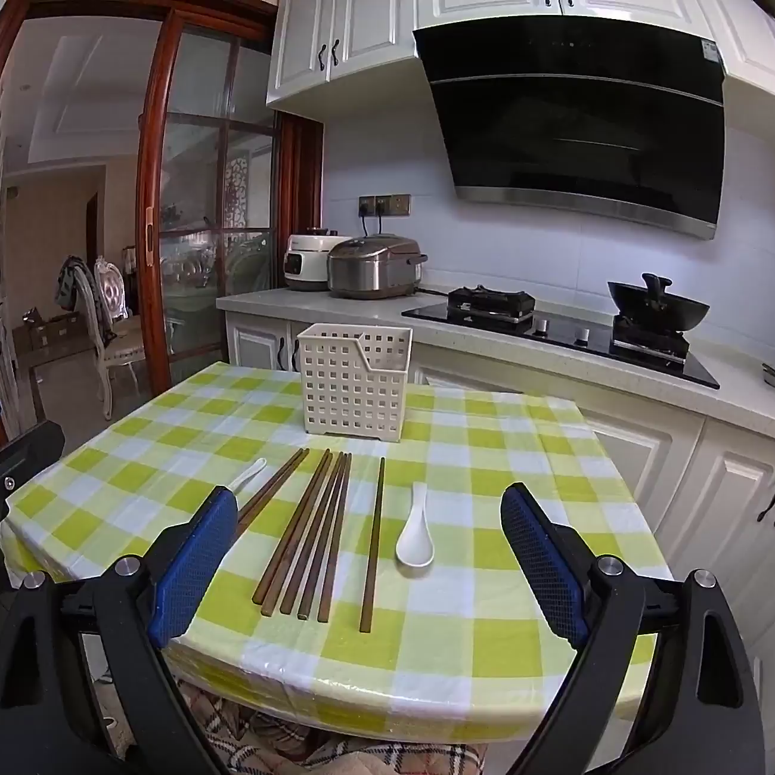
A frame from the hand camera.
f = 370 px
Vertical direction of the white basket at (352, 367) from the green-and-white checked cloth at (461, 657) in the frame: up
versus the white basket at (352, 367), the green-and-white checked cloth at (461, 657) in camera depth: closer
